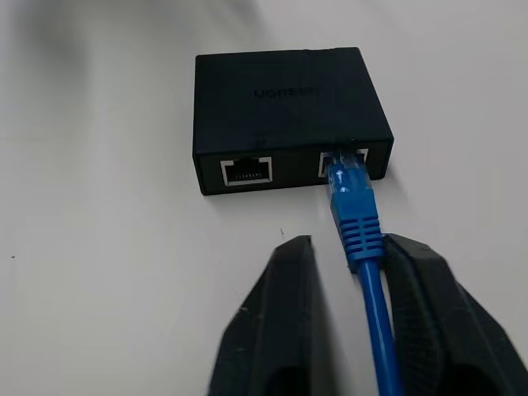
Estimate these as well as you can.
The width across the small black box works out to 0.055 meters.
